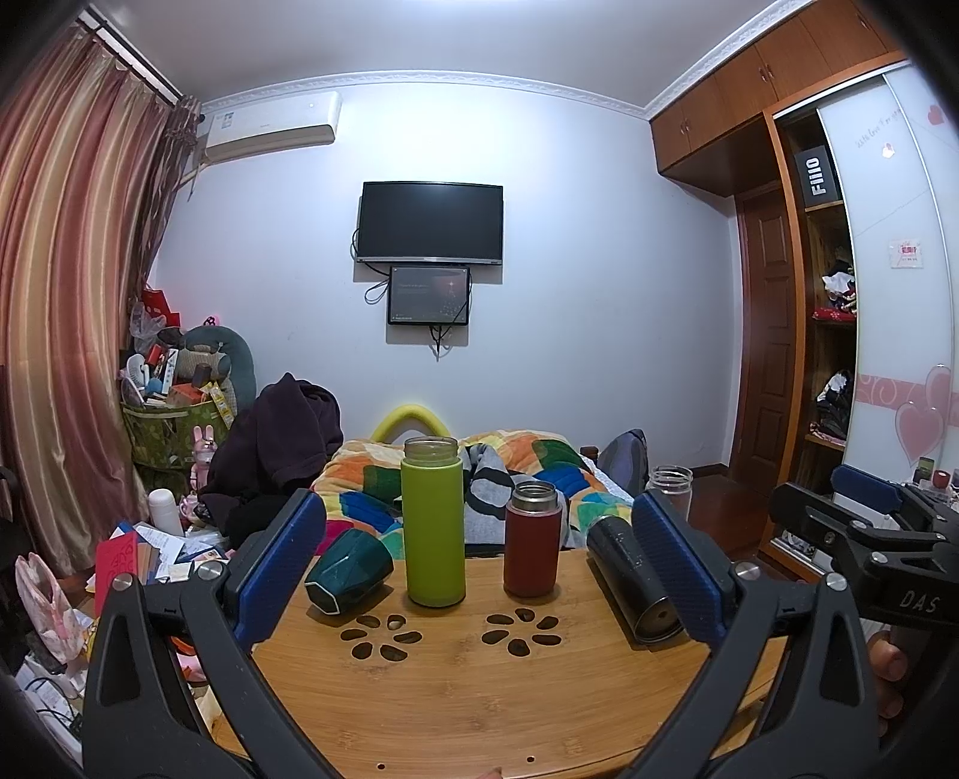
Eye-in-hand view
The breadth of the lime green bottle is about 61 millimetres.
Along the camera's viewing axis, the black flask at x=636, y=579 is 300 millimetres out.
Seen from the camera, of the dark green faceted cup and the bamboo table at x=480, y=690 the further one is the dark green faceted cup.
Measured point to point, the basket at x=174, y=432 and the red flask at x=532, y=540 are 1708 millimetres apart.
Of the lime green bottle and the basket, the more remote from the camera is the basket.
